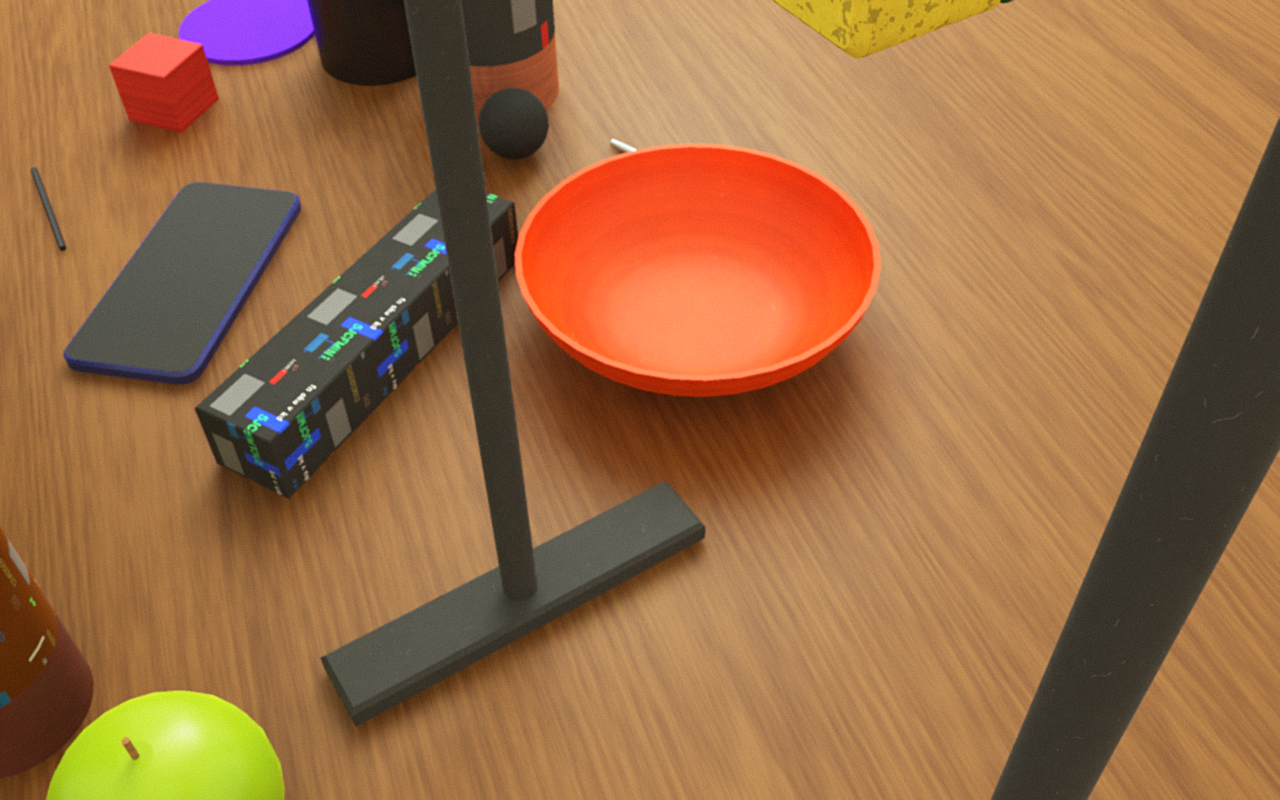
nearer item, pixel (1265, 376) vs pixel (162, 223) = pixel (1265, 376)
point-to-point distance the coaster @ (248, 29)–pixel (453, 482) (inches) = 16.5
closest to lens, the coaster @ (248, 29) or the box @ (343, 352) = box
